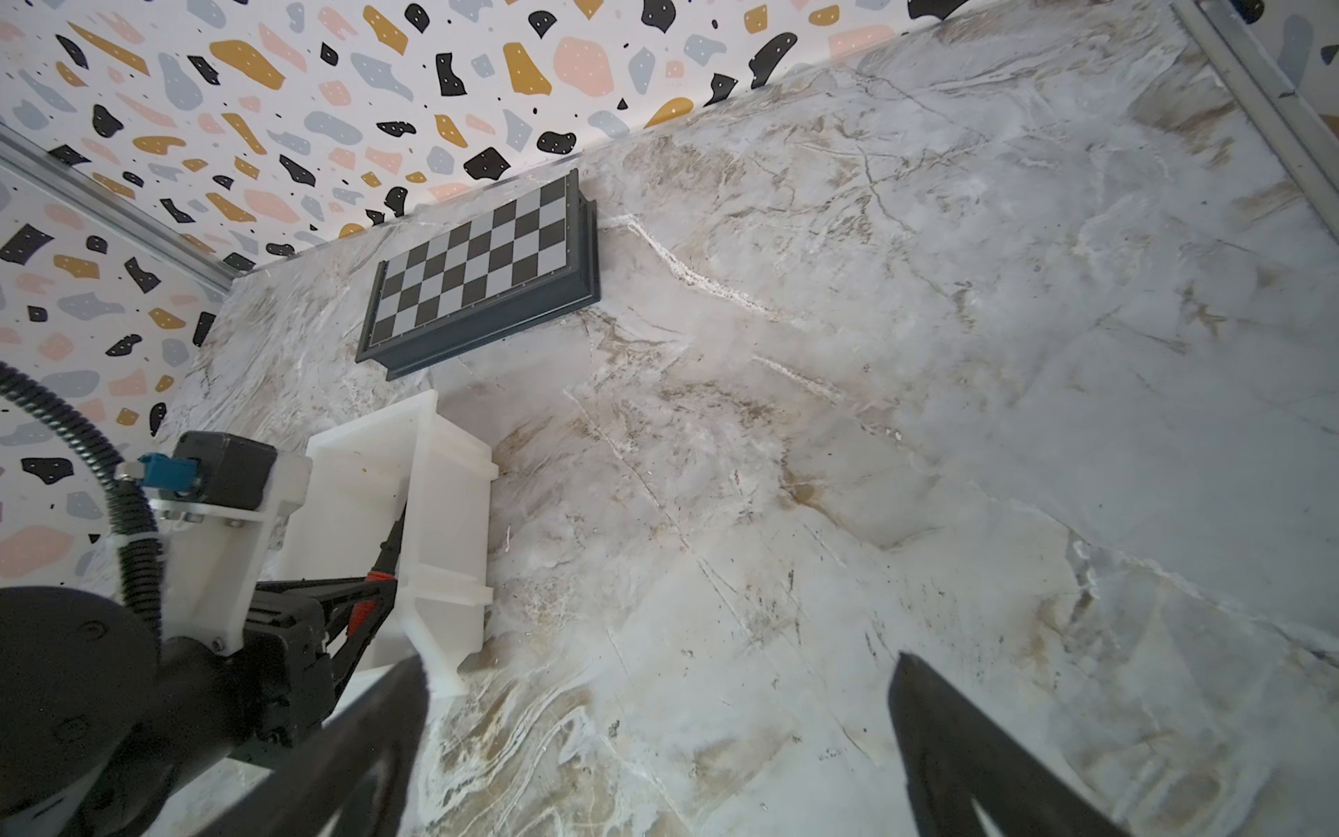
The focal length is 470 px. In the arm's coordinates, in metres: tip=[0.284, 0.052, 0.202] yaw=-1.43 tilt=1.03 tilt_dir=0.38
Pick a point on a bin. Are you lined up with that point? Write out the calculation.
Bin: pixel (448, 492)
Going straight down, the gripper lands at: (788, 691)
Error right in the image ~ -0.202 m
Error up in the image ~ 0.112 m
Image right, in the arm's axes = (cos(yaw), sin(yaw)) = (cos(-1.43), sin(-1.43)) = (0.140, -0.990)
Image up, in the arm's axes = (-sin(yaw), cos(yaw)) = (0.990, 0.140)
Move = error right * image right + error up * image up = -0.202 * (0.140, -0.990) + 0.112 * (0.990, 0.140) = (0.083, 0.216) m
Goal = tip + move = (0.284, 0.052) + (0.083, 0.216) = (0.367, 0.268) m
Distance to move = sqrt(0.083**2 + 0.216**2) = 0.231 m
Lined up (within 0.02 m)? 0.231 >= 0.02, so no
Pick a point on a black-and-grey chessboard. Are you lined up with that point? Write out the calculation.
Black-and-grey chessboard: pixel (482, 267)
Going straight down, the gripper lands at: (788, 691)
Error right in the image ~ -0.226 m
Error up in the image ~ 0.325 m
Image right, in the arm's axes = (cos(yaw), sin(yaw)) = (cos(-1.43), sin(-1.43)) = (0.140, -0.990)
Image up, in the arm's axes = (-sin(yaw), cos(yaw)) = (0.990, 0.140)
Move = error right * image right + error up * image up = -0.226 * (0.140, -0.990) + 0.325 * (0.990, 0.140) = (0.290, 0.269) m
Goal = tip + move = (0.284, 0.052) + (0.290, 0.269) = (0.574, 0.321) m
Distance to move = sqrt(0.290**2 + 0.269**2) = 0.396 m
Lined up (within 0.02 m)? 0.396 >= 0.02, so no
